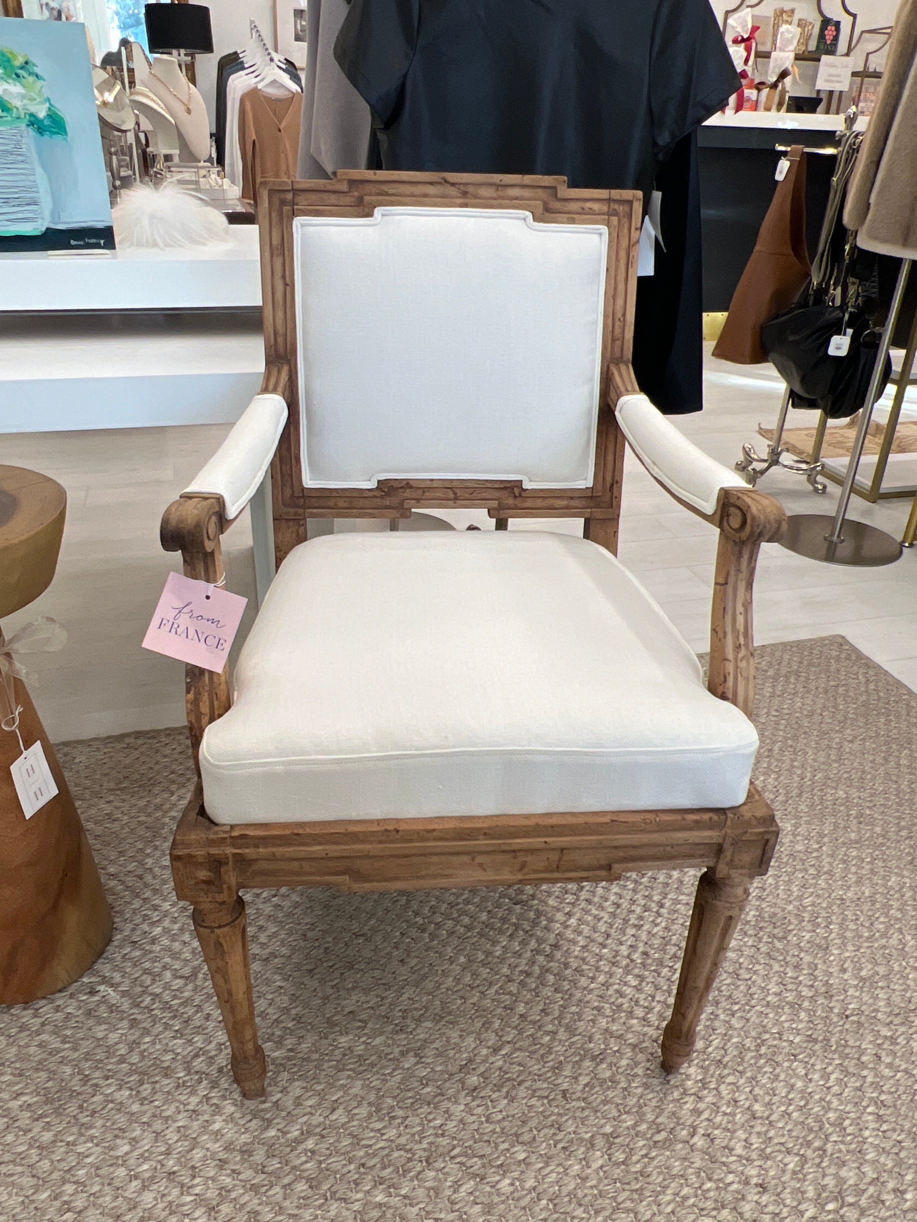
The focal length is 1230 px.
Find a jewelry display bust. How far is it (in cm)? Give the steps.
Position in the image: (177, 103)
Endpoints: (135, 44), (208, 157)
Size in the image = √((208 - 135)² + (157 - 44)²) = 135 px
Physical size ≈ 31.5 cm
Depth = focal length × physical size / size in the image = 1230 × 31.5 / 135 = 287.0 cm
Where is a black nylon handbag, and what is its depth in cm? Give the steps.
Position in the image: (816, 361)
Endpoints: (773, 317), (881, 392)
Size in the image = √((881 - 773)² + (392 - 317)²) = 131 px
Physical size ≈ 25.8 cm
Depth = focal length × physical size / size in the image = 1230 × 25.8 / 131 = 242.2 cm
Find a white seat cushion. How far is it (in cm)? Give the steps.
Position in the image: (465, 687)
Endpoints: (235, 682), (748, 721)
Size in the image = √((748 - 235)² + (721 - 682)²) = 514 px
Physical size ≈ 52.8 cm
Depth = focal length × physical size / size in the image = 1230 × 52.8 / 514 = 126.4 cm
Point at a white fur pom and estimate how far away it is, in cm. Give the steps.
Position in the image: (166, 219)
Endpoints: (111, 214), (227, 225)
Size in the image = √((227 - 111)² + (225 - 214)²) = 117 px
Physical size ≈ 17.0 cm
Depth = focal length × physical size / size in the image = 1230 × 17.0 / 117 = 178.7 cm
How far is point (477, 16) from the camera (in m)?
1.725
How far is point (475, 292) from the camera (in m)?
1.525
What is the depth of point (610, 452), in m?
1.603
